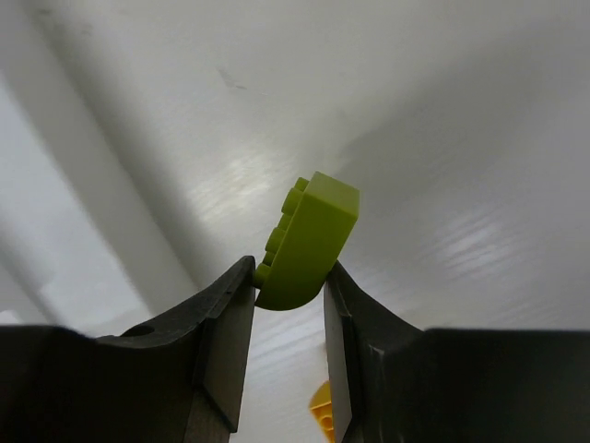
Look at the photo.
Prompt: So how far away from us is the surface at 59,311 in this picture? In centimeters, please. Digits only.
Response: 21.1

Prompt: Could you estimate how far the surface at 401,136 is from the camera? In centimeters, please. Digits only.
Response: 16.9

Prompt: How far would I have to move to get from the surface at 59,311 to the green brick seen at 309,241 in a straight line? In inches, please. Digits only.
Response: 7.0

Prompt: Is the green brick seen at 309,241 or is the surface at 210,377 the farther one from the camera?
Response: green brick seen at 309,241

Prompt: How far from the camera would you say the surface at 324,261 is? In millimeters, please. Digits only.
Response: 123

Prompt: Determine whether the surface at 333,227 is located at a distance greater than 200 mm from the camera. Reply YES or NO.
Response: NO

